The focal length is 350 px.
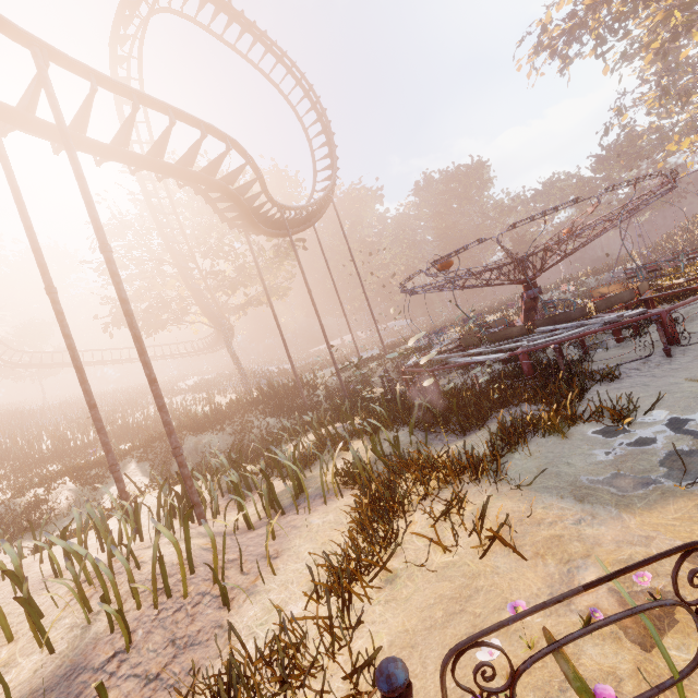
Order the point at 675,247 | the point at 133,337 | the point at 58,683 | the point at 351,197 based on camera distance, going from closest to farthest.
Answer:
the point at 58,683
the point at 133,337
the point at 675,247
the point at 351,197

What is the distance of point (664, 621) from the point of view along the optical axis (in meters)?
2.43

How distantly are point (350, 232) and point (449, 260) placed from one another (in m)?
69.3

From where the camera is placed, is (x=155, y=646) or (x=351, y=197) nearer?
(x=155, y=646)

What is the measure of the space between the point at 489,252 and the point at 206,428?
73.7 meters

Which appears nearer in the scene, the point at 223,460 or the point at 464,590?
the point at 464,590

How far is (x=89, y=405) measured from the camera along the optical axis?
736cm

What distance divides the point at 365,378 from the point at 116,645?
1743cm

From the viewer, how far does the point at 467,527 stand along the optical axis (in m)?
4.16

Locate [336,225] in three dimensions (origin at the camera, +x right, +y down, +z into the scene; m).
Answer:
(-2.64, -26.07, 73.50)

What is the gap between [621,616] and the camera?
170 cm

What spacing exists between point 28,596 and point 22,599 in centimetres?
117

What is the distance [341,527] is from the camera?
5.41 metres

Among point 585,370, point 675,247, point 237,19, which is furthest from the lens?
point 675,247

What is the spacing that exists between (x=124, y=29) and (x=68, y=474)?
69.0 feet

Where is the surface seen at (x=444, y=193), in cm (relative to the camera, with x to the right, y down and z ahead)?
(1801, -2933, 6588)

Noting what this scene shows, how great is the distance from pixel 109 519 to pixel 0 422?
30.1 metres

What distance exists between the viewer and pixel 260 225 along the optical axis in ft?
49.3

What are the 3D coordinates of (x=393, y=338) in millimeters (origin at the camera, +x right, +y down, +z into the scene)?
(8464, -1985, 66875)

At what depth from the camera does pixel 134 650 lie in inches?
151

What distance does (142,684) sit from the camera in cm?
348

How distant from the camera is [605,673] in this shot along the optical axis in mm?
2229

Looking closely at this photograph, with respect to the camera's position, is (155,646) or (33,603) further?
(33,603)
